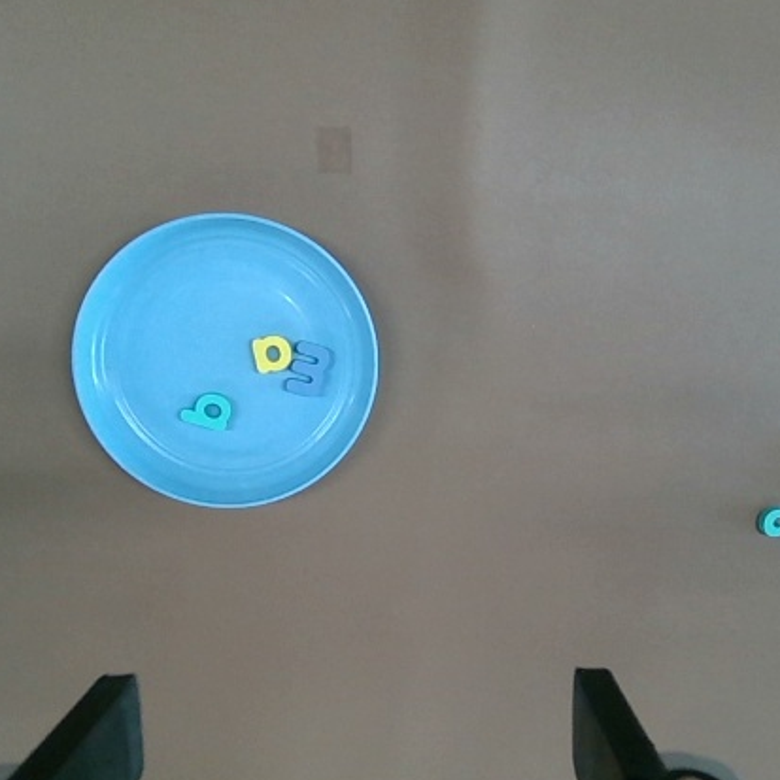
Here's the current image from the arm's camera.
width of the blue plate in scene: 198 mm
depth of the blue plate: 492 mm
